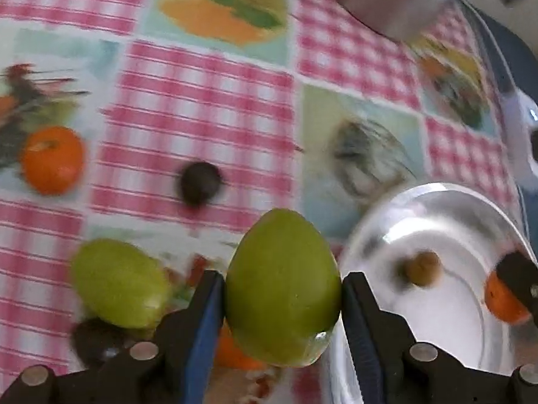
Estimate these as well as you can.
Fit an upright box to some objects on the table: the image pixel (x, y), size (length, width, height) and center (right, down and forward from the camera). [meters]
- dark round fruit: [199, 182]; [0.022, 0.022, 0.019]; [-0.040, -0.008, 0.206] m

